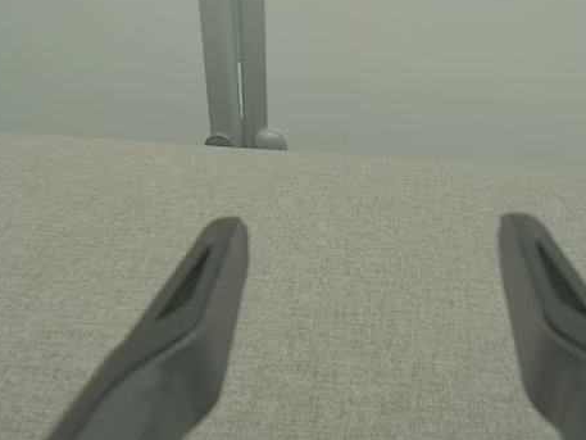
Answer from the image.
### Would you say the spot at pixel column 553, row 148 sits under 100 cm away from the camera?
Yes.

### Would you say the spot at pixel column 428, row 207 sits under 50 cm away from the camera?
Yes.

### Would you say the spot at pixel column 432, row 19 sits under 45 cm away from the camera?
No.

